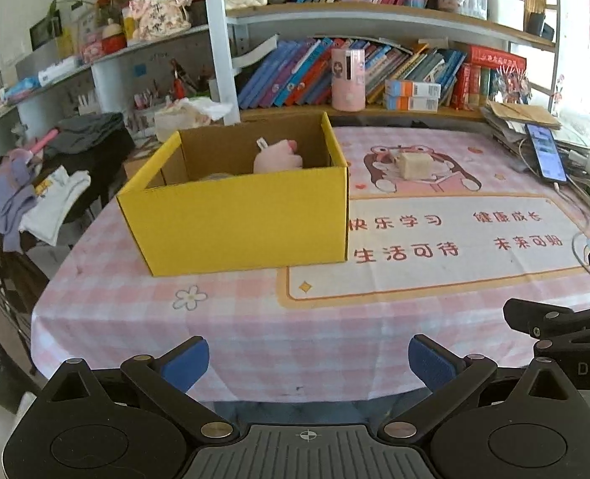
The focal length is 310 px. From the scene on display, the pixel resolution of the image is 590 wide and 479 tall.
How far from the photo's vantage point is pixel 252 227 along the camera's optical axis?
0.32m

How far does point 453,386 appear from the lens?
0.07m

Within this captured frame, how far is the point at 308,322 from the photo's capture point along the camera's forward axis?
29.4 centimetres

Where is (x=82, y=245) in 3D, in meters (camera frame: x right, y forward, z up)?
(-0.358, 0.440, -0.003)

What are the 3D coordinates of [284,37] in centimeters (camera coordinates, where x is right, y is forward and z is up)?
(-3.9, 84.0, 64.3)

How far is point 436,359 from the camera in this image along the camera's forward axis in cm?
10.0

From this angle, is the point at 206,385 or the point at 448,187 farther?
the point at 448,187

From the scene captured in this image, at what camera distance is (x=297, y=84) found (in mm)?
772

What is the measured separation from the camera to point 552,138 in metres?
0.51

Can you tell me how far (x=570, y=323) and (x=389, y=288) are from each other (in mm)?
224

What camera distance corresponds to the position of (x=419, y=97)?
72.0cm

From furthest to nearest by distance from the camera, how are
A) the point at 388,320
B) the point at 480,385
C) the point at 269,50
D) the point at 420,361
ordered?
the point at 269,50
the point at 388,320
the point at 420,361
the point at 480,385

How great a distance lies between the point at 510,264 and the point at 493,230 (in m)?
0.07

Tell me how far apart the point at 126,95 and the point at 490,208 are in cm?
108.6

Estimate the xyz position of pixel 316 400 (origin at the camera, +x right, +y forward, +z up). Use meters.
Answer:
(0.029, 0.394, -0.223)

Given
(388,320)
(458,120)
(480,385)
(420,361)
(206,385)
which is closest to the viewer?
(480,385)

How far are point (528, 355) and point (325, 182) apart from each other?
342mm

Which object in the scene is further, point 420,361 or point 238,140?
point 238,140

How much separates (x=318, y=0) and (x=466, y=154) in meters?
0.54

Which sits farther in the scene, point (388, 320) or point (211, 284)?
point (211, 284)

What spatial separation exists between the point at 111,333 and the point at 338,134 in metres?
0.62

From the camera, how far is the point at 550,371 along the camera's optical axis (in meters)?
0.06

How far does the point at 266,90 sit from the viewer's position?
2.574ft
